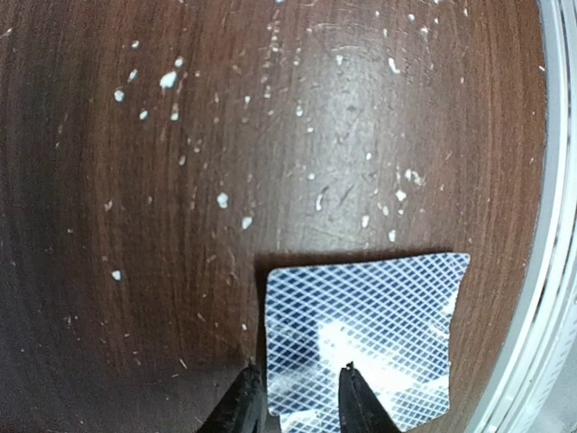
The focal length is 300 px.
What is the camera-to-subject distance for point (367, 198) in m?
0.101

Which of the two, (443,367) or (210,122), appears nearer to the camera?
(210,122)

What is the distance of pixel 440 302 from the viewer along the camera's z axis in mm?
118

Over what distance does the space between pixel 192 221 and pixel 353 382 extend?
6.7 cm

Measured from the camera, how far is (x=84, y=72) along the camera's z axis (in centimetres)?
6.8

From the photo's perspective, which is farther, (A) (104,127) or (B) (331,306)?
(B) (331,306)

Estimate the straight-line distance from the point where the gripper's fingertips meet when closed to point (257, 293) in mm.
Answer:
33

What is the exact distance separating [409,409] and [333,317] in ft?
0.234

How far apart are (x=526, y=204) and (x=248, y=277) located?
0.145 meters

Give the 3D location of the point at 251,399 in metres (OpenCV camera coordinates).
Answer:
(-0.014, 0.053, 0.082)

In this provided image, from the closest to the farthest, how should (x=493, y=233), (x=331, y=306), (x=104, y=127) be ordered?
(x=104, y=127) < (x=331, y=306) < (x=493, y=233)

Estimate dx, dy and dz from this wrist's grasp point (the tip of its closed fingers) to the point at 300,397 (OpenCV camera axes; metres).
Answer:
(0.000, 0.014, 0.011)

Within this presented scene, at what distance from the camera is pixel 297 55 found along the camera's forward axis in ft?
0.279

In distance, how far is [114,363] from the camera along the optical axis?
3.44 inches

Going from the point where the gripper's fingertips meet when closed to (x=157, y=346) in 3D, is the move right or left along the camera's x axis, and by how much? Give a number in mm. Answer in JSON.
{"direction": "left", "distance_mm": 49}

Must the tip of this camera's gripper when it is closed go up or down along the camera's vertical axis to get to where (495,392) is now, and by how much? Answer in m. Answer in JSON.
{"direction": "down", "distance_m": 0.068}

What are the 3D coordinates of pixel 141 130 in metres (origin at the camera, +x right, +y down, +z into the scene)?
(-0.045, -0.027, 0.077)

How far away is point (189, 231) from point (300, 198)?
3.6 cm

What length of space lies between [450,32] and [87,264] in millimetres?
161

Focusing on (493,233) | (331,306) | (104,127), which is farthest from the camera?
(493,233)

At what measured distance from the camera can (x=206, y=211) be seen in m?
0.087

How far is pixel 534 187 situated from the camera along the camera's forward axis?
0.130 meters

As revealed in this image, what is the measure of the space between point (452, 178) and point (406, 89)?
1.57 inches

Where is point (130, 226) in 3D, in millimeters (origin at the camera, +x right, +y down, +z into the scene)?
(-50, 0, 82)

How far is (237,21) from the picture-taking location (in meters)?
0.077

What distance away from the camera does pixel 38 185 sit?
0.070 meters
